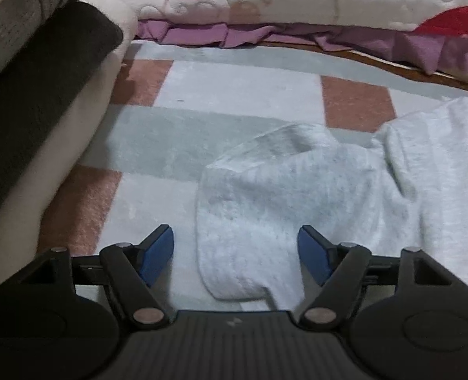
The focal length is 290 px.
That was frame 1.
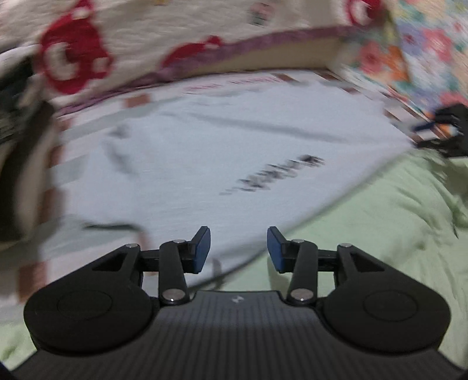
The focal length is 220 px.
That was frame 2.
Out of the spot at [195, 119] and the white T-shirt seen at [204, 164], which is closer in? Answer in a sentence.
Checking the spot at [195, 119] against the white T-shirt seen at [204, 164], the one with less depth is the white T-shirt seen at [204, 164].
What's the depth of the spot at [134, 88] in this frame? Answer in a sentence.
The spot at [134, 88] appears at a camera distance of 50.4 centimeters.
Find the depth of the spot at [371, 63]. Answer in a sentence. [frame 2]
The camera depth at the spot at [371, 63] is 69.8 centimeters.
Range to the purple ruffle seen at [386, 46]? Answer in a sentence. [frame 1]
The purple ruffle seen at [386, 46] is at a depth of 24.6 centimeters.
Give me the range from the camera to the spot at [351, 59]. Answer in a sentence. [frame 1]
Relative to the camera, the spot at [351, 59] sits at a depth of 25.7 centimeters.
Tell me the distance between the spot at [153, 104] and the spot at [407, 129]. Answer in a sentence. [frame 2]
In the real scene, the spot at [153, 104] and the spot at [407, 129] are separated by 62.4 centimeters, point to point.
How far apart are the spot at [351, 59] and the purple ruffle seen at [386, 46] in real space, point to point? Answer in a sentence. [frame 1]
distance from the spot at [351, 59] to the purple ruffle seen at [386, 46] is roughly 4.3 centimeters
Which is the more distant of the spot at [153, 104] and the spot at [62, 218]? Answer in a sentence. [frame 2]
Given the spot at [153, 104] and the spot at [62, 218], the farther one from the lens is the spot at [153, 104].
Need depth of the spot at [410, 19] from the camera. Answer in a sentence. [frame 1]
In camera coordinates, the spot at [410, 19] has a depth of 21.3 centimeters.
